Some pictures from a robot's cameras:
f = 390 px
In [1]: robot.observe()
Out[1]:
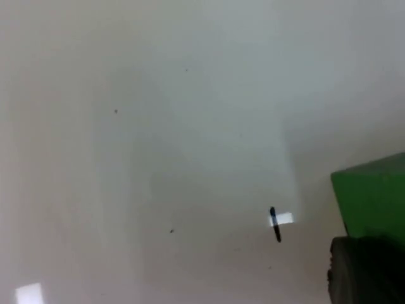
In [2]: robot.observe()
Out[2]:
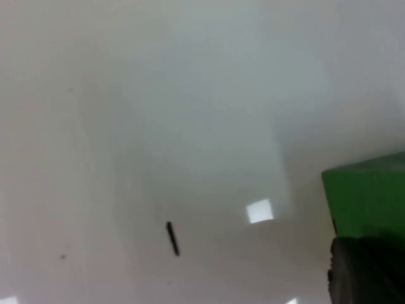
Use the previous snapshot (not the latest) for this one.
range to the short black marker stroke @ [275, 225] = 141 millimetres
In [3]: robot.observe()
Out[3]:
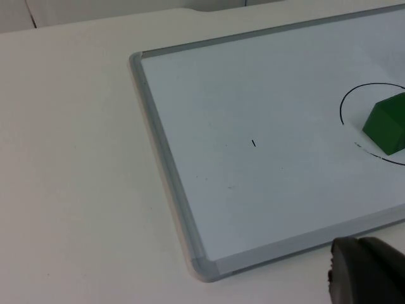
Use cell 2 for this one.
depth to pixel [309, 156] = 152 millimetres
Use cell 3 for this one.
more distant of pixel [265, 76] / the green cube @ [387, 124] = Pixel [265, 76]
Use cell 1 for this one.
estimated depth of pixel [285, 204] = 142 millimetres
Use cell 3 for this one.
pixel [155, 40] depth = 660 millimetres
